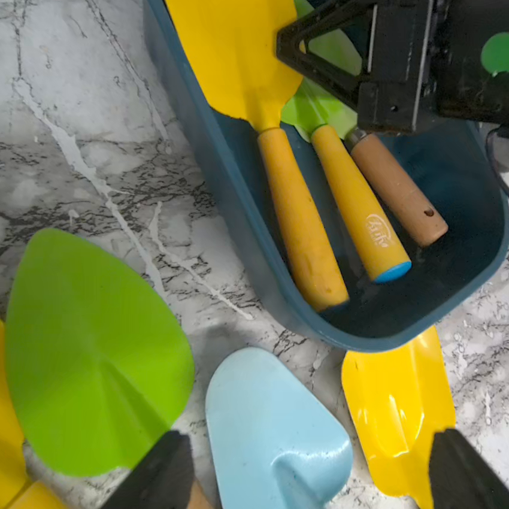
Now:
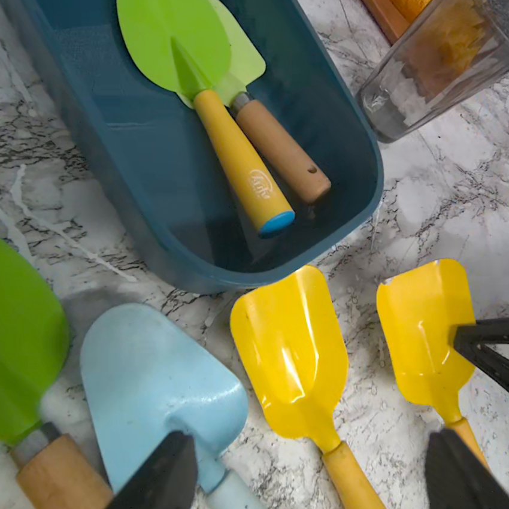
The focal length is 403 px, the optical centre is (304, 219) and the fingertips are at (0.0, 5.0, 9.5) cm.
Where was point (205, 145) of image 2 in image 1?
[322, 182]
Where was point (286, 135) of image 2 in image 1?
[402, 172]
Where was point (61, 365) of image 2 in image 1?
[187, 400]
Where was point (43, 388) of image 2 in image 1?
[171, 421]
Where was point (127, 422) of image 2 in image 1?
[242, 463]
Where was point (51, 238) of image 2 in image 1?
[181, 274]
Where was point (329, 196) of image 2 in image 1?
[445, 241]
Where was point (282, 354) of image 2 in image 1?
[390, 412]
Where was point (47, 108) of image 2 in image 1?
[181, 146]
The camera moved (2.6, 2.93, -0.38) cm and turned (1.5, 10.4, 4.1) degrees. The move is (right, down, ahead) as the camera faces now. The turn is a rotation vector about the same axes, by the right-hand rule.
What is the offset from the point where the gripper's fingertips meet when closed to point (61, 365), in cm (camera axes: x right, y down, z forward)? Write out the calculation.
In image 1: (187, 400)
Lens distortion: small
Corrected for the turn = (187, 400) rotated by (-1.5, -10.4, -4.1) degrees = (115, 438)
Parallax in y = 438 - 365 = 73 px
Pixels from centre = 438 - 219 = 219 px
Depth = (focal length · move down - pixels from centre · move ahead) / parallax = (403 · 2.93 - 219 · (-0.38)) / 73 = (1180.79 - (-83.22)) / 73 = 1264.01 / 73 = 17.3 cm
Right of the camera ≈ -10.5 cm
Down from the camera ≈ 5.9 cm
Offset = (right, down, depth) - fingertips = (-10.5, 5.9, 17.3) - (0.0, 5.0, 9.5) = (-10.5, 0.9, 7.8) cm
Between the fingers? no
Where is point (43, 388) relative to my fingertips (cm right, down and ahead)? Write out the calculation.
In image 1: (171, 421)
Lens distortion: small
Corrected for the turn = (171, 421) rotated by (-1.5, -10.4, -4.1) degrees = (98, 464)
Parallax in y = 464 - 388 = 76 px
Pixels from centre = 464 - 219 = 245 px
Depth = (focal length · move down - pixels from centre · move ahead) / parallax = (403 · 2.93 - 245 · (-0.38)) / 76 = (1180.79 - (-93.1)) / 76 = 1273.89 / 76 = 16.8 cm
Right of the camera ≈ -11.0 cm
Down from the camera ≈ 6.6 cm
Offset = (right, down, depth) - fingertips = (-11.0, 6.6, 16.8) - (0.0, 5.0, 9.5) = (-11.0, 1.6, 7.3) cm
Between the fingers? no
